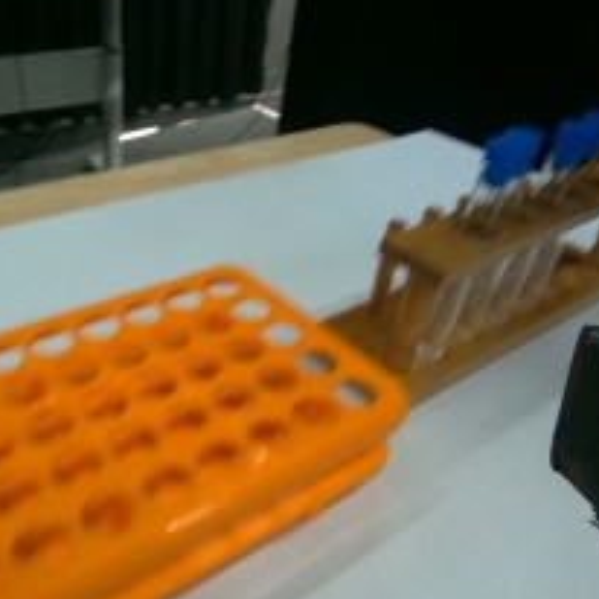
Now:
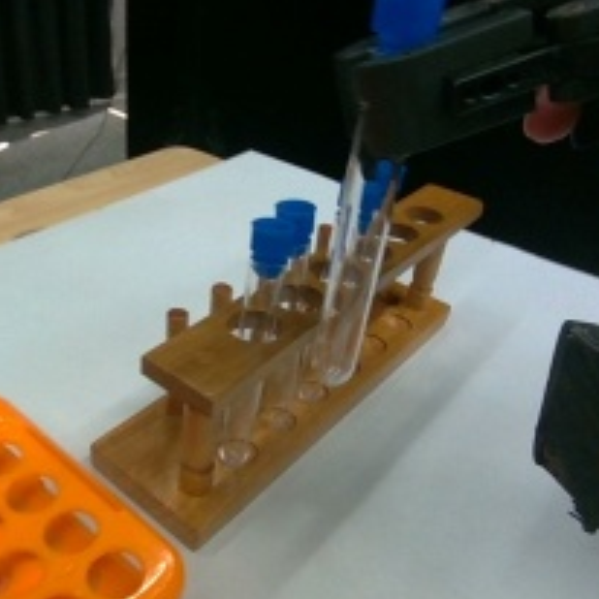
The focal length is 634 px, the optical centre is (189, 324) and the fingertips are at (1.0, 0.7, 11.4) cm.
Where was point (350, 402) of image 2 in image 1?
[529, 334]
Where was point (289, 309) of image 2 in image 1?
[503, 225]
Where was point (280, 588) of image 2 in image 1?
[466, 456]
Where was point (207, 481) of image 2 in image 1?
[410, 361]
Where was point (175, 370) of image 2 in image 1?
[414, 247]
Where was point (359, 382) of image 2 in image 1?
[539, 316]
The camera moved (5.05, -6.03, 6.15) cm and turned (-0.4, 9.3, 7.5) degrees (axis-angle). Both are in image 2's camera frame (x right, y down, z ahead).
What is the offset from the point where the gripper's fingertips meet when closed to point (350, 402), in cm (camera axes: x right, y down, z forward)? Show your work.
In image 1: (529, 334)
Lens distortion: small
Corrected for the turn = (529, 334) rotated by (0.4, -9.3, -7.5) degrees = (405, 294)
Parallax in y = 294 - 402 = -108 px
Pixels from centre = 294 - 324 = -30 px
Depth = (focal length * move down - pixels from centre * move ahead) / parallax = (634 * (-6.03) - (-30) * 6.15) / (-108) = (-3823.02 - (-184.5)) / (-108) = -3638.52 / (-108) = 33.7 cm
Right of the camera = (x - centre x) * depth / focal length = (350 - 189) * 33.7 / 634 = 8.6 cm
Down from the camera = (y - centre y) * depth / focal length = (402 - 324) * 33.7 / 634 = 4.1 cm
Offset = (right, down, depth) - fingertips = (8.6, 4.1, 33.7) - (1.0, 0.7, 11.4) = (7.6, 3.4, 22.3) cm
Between the fingers? no
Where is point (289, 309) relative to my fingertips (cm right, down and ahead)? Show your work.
In image 1: (503, 225)
Lens distortion: small
Corrected for the turn = (503, 225) rotated by (0.4, -9.3, -7.5) degrees = (369, 195)
Parallax in y = 195 - 309 = -114 px
Pixels from centre = 195 - 324 = -129 px
Depth = (focal length * move down - pixels from centre * move ahead) / parallax = (634 * (-6.03) - (-129) * 6.15) / (-114) = (-3823.02 - (-793.35)) / (-114) = -3029.67 / (-114) = 26.6 cm
Right of the camera = (x - centre x) * depth / focal length = (289 - 189) * 26.6 / 634 = 4.2 cm
Down from the camera = (y - centre y) * depth / focal length = (309 - 324) * 26.6 / 634 = -0.6 cm
Offset = (right, down, depth) - fingertips = (4.2, -0.6, 26.6) - (1.0, 0.7, 11.4) = (3.2, -1.3, 15.2) cm
Between the fingers? no
